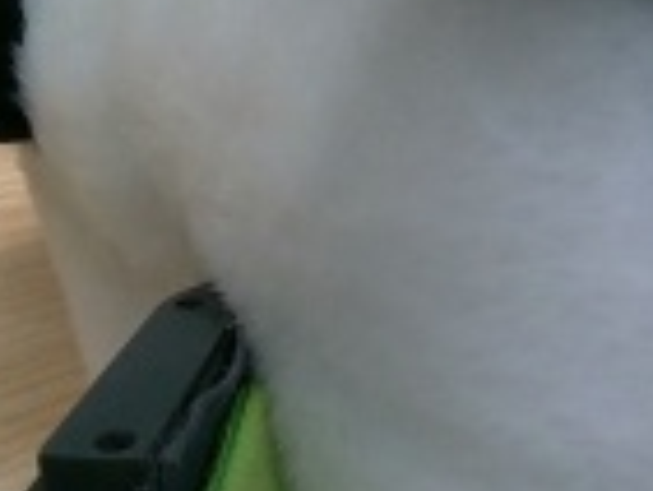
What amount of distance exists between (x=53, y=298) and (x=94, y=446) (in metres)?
0.087

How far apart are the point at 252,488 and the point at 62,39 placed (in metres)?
0.063

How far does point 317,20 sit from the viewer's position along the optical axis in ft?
0.309

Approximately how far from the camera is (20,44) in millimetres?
131

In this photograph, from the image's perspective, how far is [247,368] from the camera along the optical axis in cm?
9.0

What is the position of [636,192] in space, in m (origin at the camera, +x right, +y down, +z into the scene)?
(0.027, -0.005, 0.084)

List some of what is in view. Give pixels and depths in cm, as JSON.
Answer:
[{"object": "plush panda", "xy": [511, 354], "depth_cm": 8.9}]

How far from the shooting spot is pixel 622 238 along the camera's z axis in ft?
0.278

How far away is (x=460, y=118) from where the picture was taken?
0.087 m

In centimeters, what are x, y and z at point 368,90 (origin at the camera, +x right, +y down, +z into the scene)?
(0.4, -1.4, 9.1)

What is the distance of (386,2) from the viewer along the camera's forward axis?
9.0 centimetres

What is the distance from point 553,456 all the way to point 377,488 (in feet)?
0.060

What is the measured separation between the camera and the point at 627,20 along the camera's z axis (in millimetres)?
82

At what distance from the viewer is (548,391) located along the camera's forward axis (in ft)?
0.290
